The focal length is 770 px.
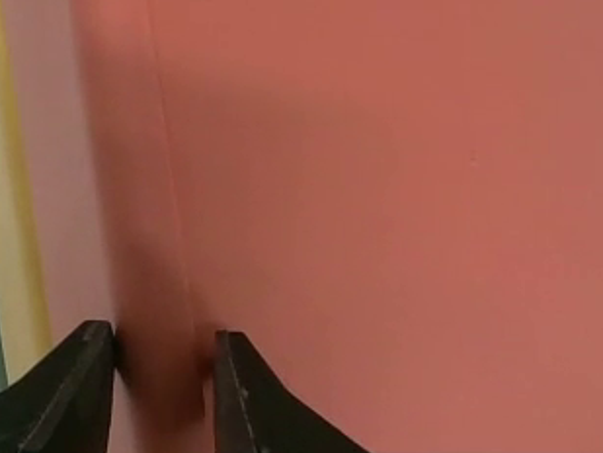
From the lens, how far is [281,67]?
164 millimetres

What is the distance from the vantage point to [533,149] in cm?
19.9

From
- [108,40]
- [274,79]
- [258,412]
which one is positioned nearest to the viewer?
[258,412]

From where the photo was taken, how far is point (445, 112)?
18.5 centimetres

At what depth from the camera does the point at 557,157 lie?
203 millimetres

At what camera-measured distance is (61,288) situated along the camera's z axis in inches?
6.69

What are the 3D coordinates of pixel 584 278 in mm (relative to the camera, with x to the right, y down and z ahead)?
(71, 13, 208)

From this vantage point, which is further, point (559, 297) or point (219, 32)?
point (559, 297)

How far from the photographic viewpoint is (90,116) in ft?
0.46

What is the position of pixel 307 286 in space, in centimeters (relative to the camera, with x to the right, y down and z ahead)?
(0.1, 1.3, 16.6)

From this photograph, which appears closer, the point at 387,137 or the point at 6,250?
the point at 387,137

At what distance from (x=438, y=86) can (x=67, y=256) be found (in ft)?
0.31

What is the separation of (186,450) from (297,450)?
6.4 centimetres

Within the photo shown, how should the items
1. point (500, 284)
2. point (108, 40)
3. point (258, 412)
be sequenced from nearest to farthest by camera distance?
1. point (258, 412)
2. point (108, 40)
3. point (500, 284)

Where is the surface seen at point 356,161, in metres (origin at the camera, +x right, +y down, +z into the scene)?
(0.011, -0.014, 0.172)

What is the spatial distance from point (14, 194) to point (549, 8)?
0.15 metres

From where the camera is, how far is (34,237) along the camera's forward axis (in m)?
0.21

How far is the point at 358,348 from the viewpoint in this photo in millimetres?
172

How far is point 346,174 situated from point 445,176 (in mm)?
27

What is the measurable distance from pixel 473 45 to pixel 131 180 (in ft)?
0.31

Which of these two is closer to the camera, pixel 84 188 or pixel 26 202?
pixel 84 188

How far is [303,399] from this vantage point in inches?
6.50

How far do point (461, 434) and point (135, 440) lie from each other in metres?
0.08
